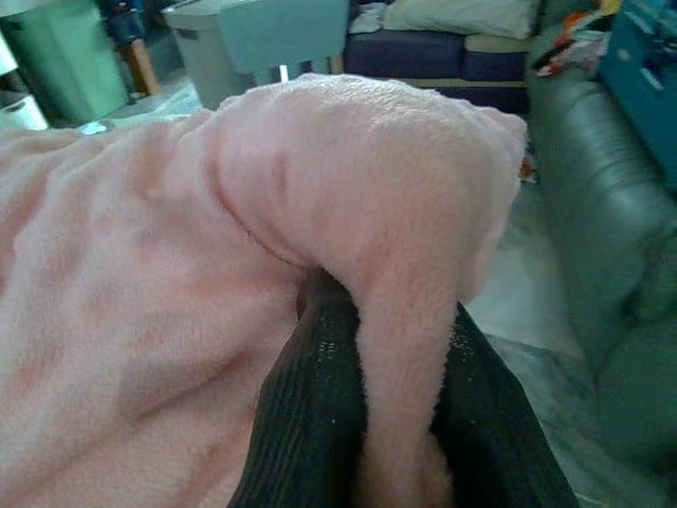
So how far away from us is pixel (x=223, y=485) in this picture?
Answer: Pixel (x=223, y=485) sits about 8.2 cm away.
What is the distance between the camera and pixel (x=297, y=153)?
Answer: 8.5 cm from the camera.
how much deeper in the frame is pixel (x=620, y=37) than pixel (x=62, y=276)
Answer: About 86.2 cm further away.
